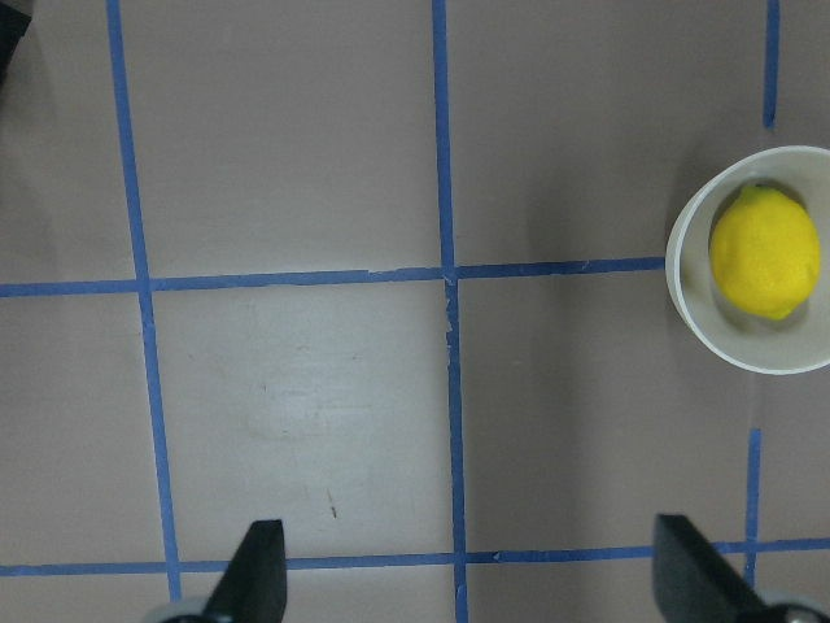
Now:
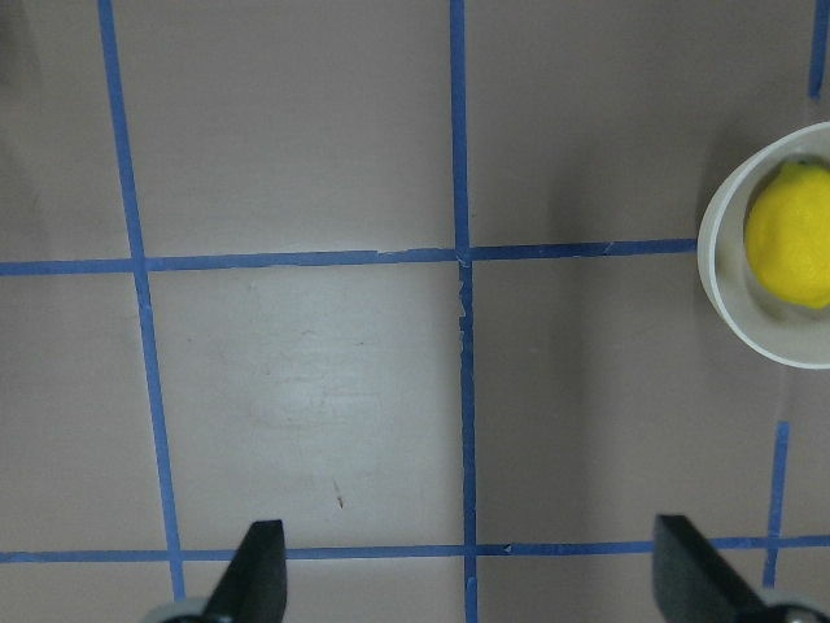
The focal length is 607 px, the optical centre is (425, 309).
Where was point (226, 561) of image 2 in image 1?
[223, 568]
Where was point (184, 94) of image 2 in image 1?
[188, 126]
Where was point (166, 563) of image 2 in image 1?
[164, 575]
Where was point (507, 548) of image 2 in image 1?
[496, 555]
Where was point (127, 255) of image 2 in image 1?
[132, 276]
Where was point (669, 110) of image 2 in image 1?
[637, 138]
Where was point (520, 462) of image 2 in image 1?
[506, 471]
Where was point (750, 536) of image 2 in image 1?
[728, 541]
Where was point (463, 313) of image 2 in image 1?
[450, 328]
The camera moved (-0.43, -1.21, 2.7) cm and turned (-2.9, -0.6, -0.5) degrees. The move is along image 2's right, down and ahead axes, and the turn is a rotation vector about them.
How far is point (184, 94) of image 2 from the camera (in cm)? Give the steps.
In image 1: (188, 126)
Lens distortion: small
With the camera's turn undone = (188, 126) rotated by (2.9, 0.6, 0.5) degrees = (193, 91)
Parallax in x = 193 - 184 = 9 px, too small to triangulate
Estimated depth ~ 41.3 cm
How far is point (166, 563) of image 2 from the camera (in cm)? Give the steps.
In image 1: (164, 575)
Lens distortion: small
With the camera's turn undone = (164, 575) rotated by (2.9, 0.6, 0.5) degrees = (175, 536)
Parallax in y = 536 - 563 = -27 px
Pixels from centre = 536 - 309 = 227 px
Depth = (focal length * move down - pixels from centre * move ahead) / parallax = (607 * (-1.21) - 227 * 2.7) / (-27) = (-734.47 - 612.9) / (-27) = -1347.37 / (-27) = 49.9 cm
